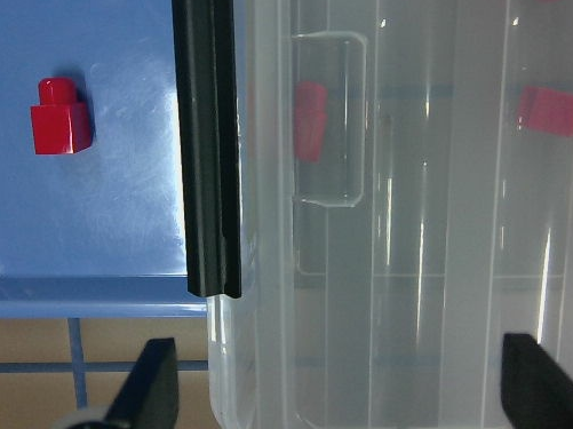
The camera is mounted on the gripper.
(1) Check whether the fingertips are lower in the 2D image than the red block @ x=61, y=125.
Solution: Yes.
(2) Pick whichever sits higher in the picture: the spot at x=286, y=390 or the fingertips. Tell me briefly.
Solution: In the picture, the fingertips appear higher than the spot at x=286, y=390.
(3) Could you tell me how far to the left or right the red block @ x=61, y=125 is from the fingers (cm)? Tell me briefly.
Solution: Something like 18.9 centimetres left.
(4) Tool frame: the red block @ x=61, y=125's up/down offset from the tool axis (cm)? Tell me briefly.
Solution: 5.4 centimetres up in the tool frame.
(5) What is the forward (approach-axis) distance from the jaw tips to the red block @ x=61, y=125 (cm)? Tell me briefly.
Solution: Approximately 24.2 centimetres.
